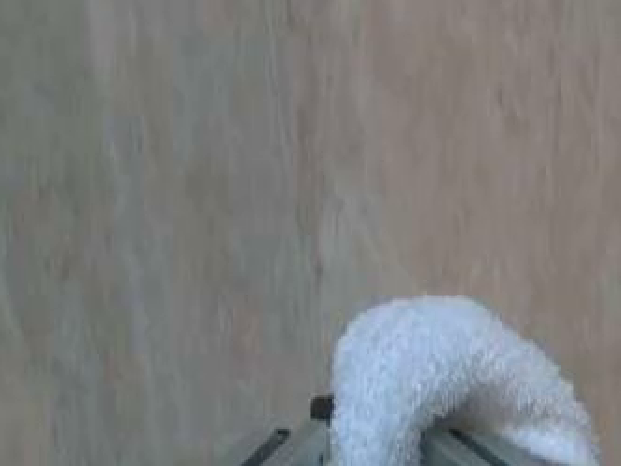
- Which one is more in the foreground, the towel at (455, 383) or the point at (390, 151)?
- Of the two, the towel at (455, 383) and the point at (390, 151), the one nearest the camera is the towel at (455, 383).
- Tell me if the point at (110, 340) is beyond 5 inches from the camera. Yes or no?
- Yes
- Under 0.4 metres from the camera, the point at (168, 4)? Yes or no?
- Yes
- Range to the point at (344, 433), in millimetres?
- The camera sees the point at (344, 433) at a depth of 161 millimetres.
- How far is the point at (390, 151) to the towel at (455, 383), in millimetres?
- The point at (390, 151) and the towel at (455, 383) sit about 74 millimetres from each other.
